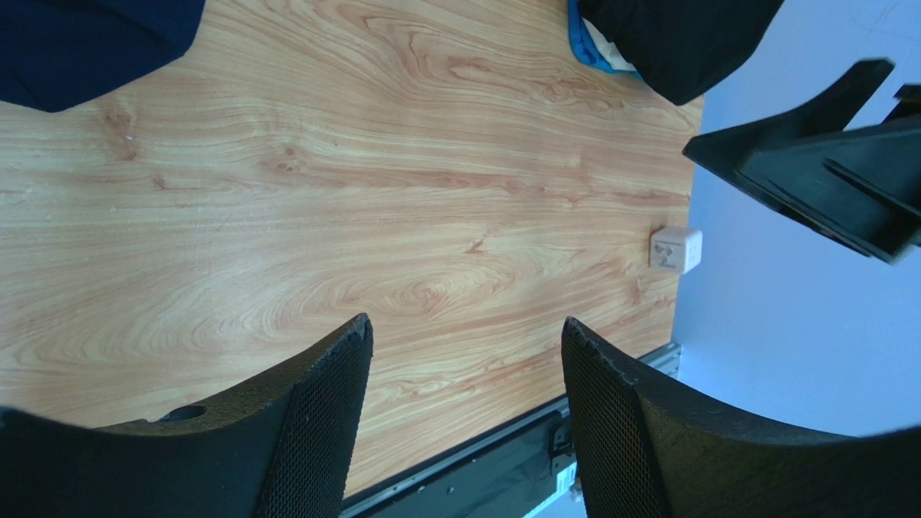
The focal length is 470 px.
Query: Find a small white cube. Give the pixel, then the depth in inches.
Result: (675,250), 27.0 in
